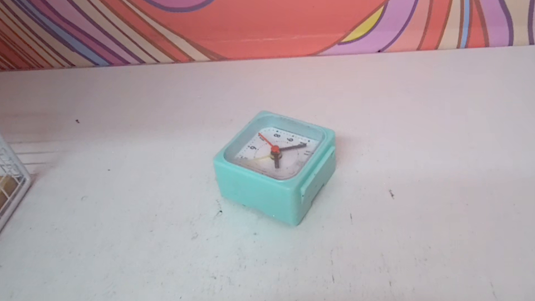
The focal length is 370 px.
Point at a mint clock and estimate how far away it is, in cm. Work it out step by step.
Pixel: (275, 164)
Edge pixels: (256, 208), (292, 119)
Size in the image = √((292 - 256)² + (208 - 119)²) = 96 px
True size ≈ 6.2 cm
Depth = focal length × true size / size in the image = 370 × 6.2 / 96 = 23.9 cm
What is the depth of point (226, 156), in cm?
23.3
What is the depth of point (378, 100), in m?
0.32
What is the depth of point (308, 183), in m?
0.22
